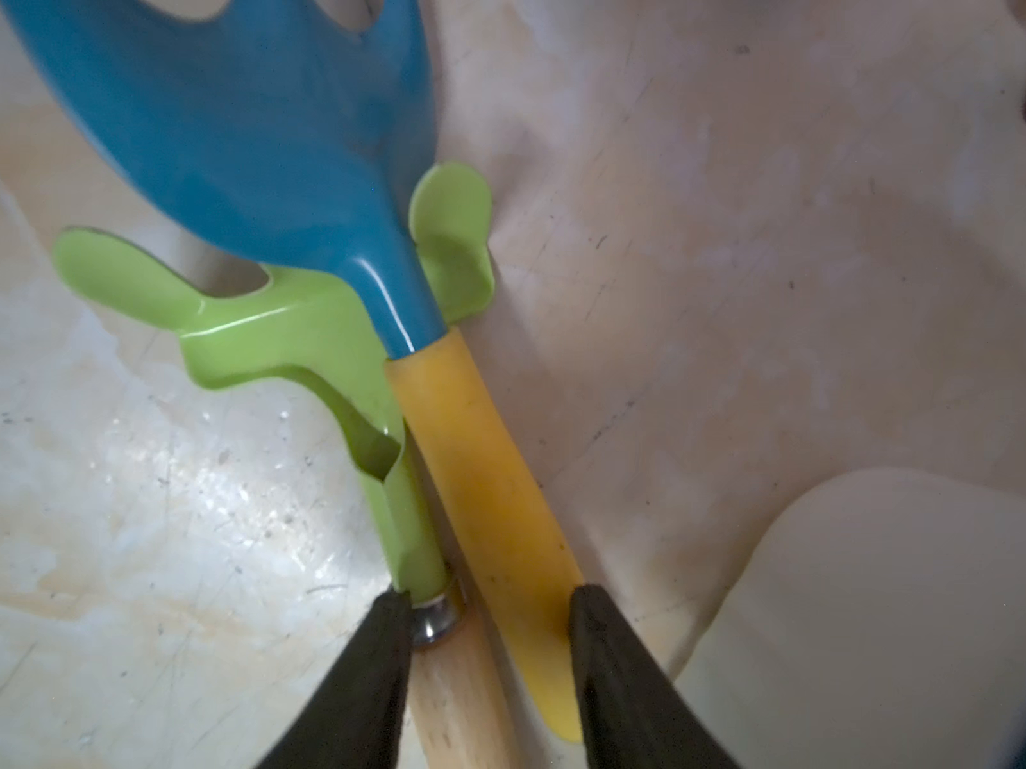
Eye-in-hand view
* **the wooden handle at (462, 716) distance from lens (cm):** 10.1
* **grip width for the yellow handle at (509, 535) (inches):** 0.8
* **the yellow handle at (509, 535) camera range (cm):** 8.9
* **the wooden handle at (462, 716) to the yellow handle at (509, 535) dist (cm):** 4.6
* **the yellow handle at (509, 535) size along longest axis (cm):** 7.0
